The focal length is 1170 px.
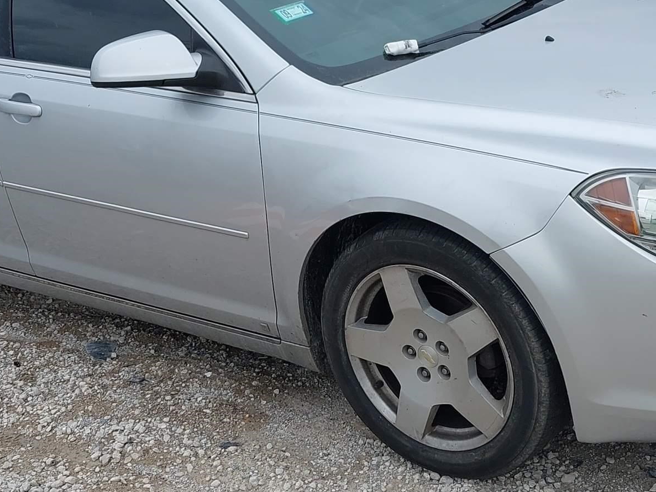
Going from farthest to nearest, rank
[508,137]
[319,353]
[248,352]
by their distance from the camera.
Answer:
1. [248,352]
2. [319,353]
3. [508,137]

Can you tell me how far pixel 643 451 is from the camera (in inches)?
139

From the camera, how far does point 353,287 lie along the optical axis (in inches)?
133

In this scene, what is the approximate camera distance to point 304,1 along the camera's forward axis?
371cm

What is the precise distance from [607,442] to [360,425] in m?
0.97

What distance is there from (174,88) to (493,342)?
1284 mm

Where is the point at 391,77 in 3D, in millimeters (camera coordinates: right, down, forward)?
(186, -493, 3416)

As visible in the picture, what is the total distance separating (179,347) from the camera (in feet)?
15.1

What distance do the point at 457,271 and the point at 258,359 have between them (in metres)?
1.50

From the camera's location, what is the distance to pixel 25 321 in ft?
16.7

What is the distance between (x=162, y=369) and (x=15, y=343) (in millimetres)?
795

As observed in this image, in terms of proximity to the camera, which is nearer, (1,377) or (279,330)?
(279,330)

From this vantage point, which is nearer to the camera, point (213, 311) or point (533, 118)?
point (533, 118)

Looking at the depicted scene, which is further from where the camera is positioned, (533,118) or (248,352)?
(248,352)

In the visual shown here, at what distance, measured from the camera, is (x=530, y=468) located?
3.50 metres

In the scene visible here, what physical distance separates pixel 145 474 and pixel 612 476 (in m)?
1.48

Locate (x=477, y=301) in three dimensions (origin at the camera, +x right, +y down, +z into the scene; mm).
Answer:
(400, 147, 3115)

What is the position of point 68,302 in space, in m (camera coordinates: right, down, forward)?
(-1.13, 0.25, 5.11)

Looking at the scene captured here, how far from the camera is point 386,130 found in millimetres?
3231

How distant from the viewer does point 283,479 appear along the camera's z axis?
366 cm

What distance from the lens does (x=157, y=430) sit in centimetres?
404

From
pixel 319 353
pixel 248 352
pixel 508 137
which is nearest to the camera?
pixel 508 137

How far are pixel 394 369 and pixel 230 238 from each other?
66 cm
